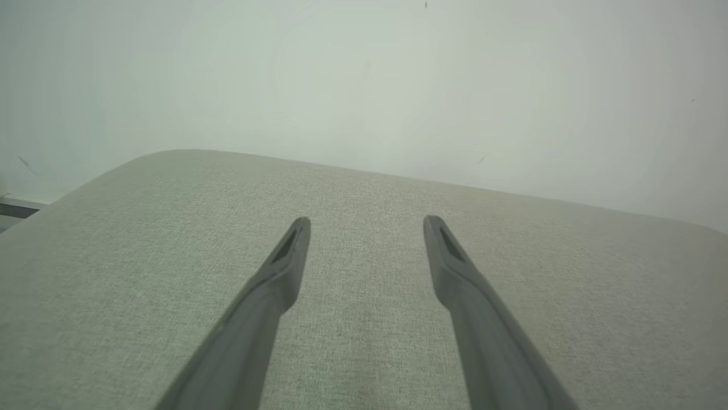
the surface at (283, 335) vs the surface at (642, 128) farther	the surface at (642, 128)
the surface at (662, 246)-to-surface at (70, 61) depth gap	13.5 centimetres
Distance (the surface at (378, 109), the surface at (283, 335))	46.0 centimetres
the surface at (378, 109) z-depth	52.8 centimetres
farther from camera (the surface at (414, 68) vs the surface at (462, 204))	the surface at (414, 68)
